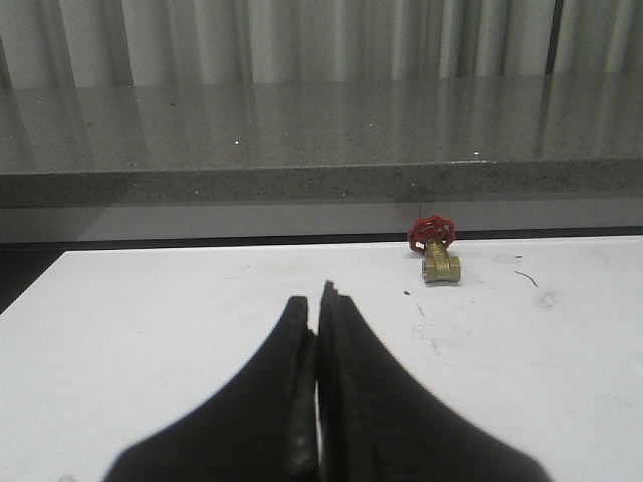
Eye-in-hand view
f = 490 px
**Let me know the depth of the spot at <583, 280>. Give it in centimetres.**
48.8 cm

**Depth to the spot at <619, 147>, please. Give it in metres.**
0.571 m

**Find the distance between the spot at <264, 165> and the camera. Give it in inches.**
21.9 in

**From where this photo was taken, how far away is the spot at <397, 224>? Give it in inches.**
22.9 in

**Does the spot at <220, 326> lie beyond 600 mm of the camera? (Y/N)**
N

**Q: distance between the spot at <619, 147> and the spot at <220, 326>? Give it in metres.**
0.485 m

